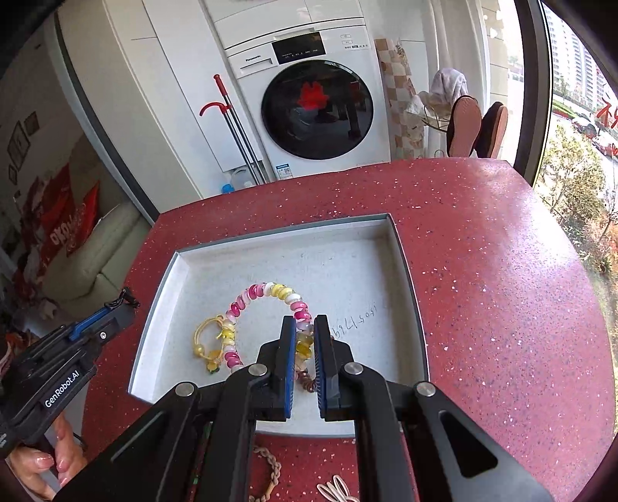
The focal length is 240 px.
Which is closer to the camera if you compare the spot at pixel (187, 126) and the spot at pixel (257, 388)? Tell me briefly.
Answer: It looks like the spot at pixel (257, 388) is nearer.
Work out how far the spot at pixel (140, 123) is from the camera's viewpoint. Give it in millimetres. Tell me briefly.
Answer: 619 mm or so.
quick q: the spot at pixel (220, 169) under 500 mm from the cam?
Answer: No
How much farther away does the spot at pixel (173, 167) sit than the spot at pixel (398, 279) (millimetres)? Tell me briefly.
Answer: 572 mm more distance.
